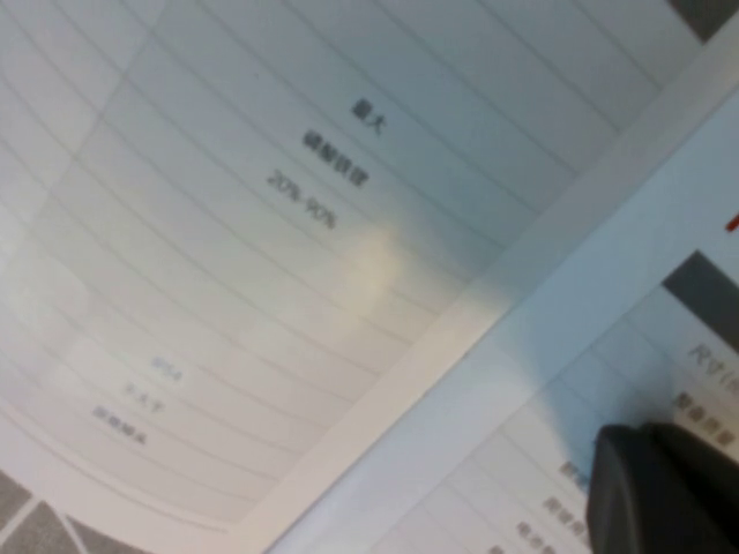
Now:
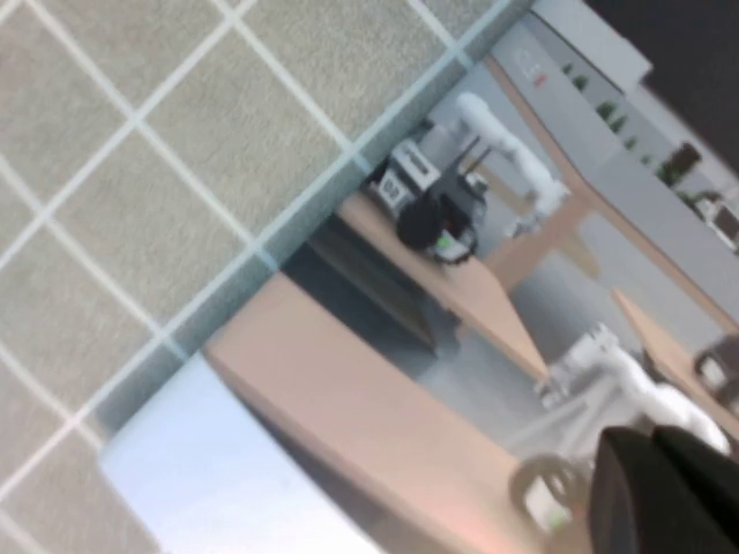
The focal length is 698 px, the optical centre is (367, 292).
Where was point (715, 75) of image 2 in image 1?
out of view
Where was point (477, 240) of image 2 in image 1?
out of view
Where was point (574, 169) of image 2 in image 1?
out of view
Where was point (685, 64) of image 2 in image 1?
out of view
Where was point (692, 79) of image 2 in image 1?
out of view
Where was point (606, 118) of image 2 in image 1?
out of view
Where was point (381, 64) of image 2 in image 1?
out of view
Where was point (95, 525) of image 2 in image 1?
out of view
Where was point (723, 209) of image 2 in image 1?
out of view
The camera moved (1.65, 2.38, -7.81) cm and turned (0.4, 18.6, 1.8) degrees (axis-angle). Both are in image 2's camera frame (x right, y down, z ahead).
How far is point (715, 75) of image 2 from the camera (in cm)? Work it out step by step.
In image 1: out of view, so can't triangulate
Depth by eye: about 18.7 cm
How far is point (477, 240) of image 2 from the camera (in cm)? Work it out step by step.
In image 1: out of view, so can't triangulate
Depth by eye: about 19.5 cm
